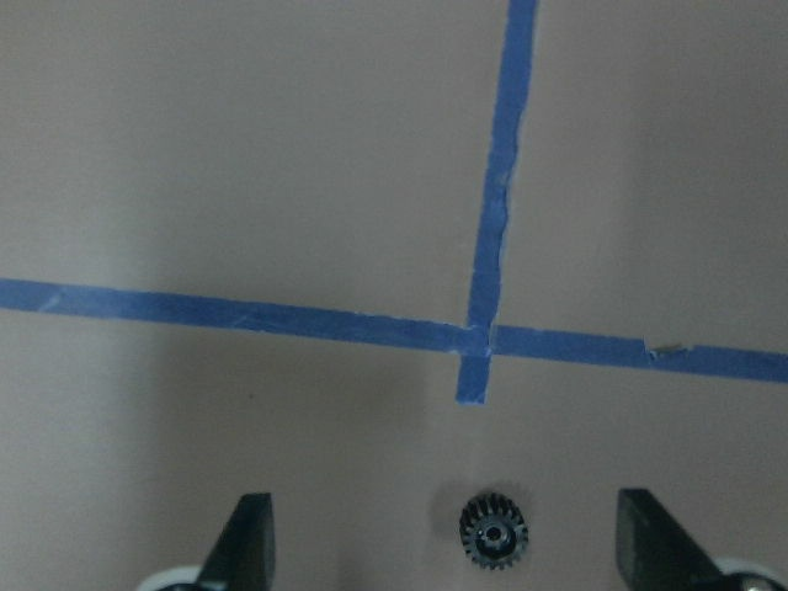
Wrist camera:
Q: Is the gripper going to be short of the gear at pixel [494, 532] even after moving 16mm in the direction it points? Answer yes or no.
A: Yes.
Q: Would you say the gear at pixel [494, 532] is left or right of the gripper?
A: Right.
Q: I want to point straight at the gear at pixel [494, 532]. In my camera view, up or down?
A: Down.
